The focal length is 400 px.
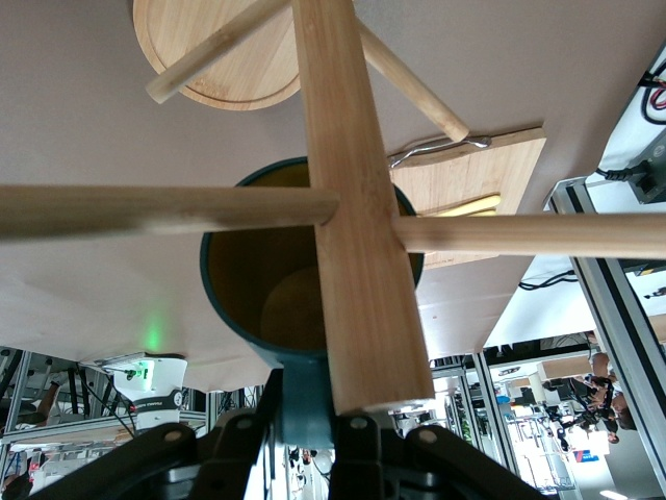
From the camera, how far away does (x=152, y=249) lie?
59.4 centimetres

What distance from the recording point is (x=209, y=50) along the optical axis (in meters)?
0.18

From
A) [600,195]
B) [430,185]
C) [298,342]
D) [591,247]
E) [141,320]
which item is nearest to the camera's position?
[591,247]

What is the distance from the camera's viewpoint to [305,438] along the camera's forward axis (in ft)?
0.45

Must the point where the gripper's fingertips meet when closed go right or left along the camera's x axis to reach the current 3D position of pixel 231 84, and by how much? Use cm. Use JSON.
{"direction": "left", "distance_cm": 7.9}

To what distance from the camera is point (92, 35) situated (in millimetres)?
299

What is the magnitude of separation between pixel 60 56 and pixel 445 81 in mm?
326

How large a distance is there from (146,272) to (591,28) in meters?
0.66

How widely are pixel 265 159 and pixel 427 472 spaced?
1.292ft

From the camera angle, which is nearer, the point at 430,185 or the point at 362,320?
the point at 362,320

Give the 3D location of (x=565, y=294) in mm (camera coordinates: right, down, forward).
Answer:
(623, 108, 1090)

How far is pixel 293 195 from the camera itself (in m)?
0.10

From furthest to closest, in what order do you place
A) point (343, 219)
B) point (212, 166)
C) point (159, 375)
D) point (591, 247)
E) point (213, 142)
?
point (159, 375), point (212, 166), point (213, 142), point (343, 219), point (591, 247)

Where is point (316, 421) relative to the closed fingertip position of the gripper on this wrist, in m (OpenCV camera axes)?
(0.004, -0.007, -0.030)

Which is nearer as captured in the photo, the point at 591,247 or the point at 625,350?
the point at 591,247

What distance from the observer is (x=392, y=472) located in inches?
4.22

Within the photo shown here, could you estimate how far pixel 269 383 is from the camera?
14.8cm

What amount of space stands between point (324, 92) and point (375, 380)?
8.5cm

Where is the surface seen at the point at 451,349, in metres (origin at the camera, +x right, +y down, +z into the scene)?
(0.446, 0.369, 1.566)

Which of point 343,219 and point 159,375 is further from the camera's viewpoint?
point 159,375

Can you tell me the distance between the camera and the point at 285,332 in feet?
0.60

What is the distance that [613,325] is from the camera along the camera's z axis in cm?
47.5

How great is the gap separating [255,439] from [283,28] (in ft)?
0.97

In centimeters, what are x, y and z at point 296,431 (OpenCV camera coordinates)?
(-1.4, 6.0, 13.6)

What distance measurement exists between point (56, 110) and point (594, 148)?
59.0 cm

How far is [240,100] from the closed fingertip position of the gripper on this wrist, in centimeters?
28.9

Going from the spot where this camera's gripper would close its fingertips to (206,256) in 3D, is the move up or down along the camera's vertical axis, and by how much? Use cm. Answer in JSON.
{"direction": "up", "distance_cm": 6.1}
